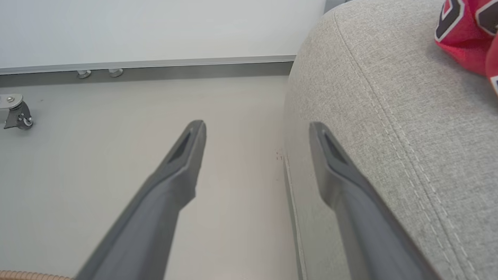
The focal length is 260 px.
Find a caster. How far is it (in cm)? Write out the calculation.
Pixel: (20, 119)
Edge pixels: (18, 128), (20, 102)
Size in pixels = √((20 − 18)² + (128 − 102)²) = 26 px
True size ≈ 6.4 cm
Distance from the camera = focal length × true size ÷ size in pixels = 260 × 6.4 ÷ 26 = 64.0 cm
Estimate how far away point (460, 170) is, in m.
0.142
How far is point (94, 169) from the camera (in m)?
0.564
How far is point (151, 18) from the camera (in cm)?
59.5
